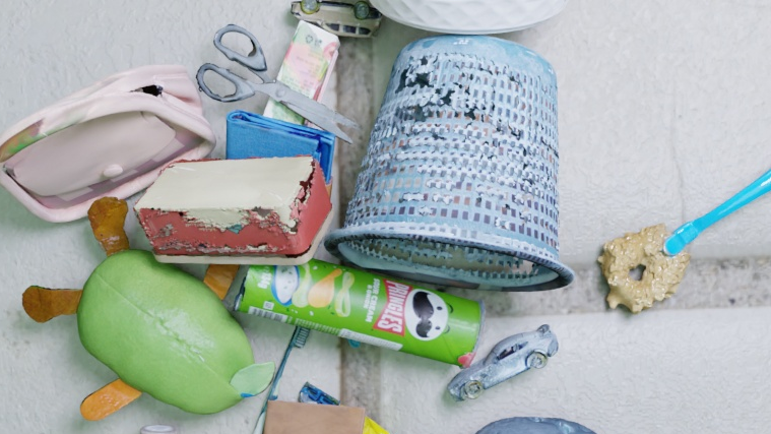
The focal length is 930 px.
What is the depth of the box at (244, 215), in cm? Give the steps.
Edge pixels: (134, 208), (331, 208)
Physical span across the line of sight: about 18.0 cm
Span in the image = 331 - 134 = 197 px
Distance = focal length * physical span / span in the image = 930 * 18.0 / 197 = 85.0 cm
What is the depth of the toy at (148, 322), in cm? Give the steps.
Edge pixels: (23, 295), (274, 368)
Physical span across the line of sight: about 26.0 cm
Span in the image = sqrt((274 - 23)^2 + (368 - 295)^2) = 261 px
Distance = focal length * physical span / span in the image = 930 * 26.0 / 261 = 92.6 cm
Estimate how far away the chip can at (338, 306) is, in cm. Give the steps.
Edge pixels: (237, 274), (478, 336)
Physical span across the line of sight: about 24.2 cm
Span in the image = sqrt((478 - 237)^2 + (336 - 274)^2) = 249 px
Distance = focal length * physical span / span in the image = 930 * 24.2 / 249 = 90.4 cm
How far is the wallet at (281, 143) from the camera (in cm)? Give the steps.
Edge pixels: (226, 132), (334, 159)
Physical span across the line of sight: about 10.8 cm
Span in the image = sqrt((334 - 226)^2 + (159 - 132)^2) = 111 px
Distance = focal length * physical span / span in the image = 930 * 10.8 / 111 = 90.5 cm
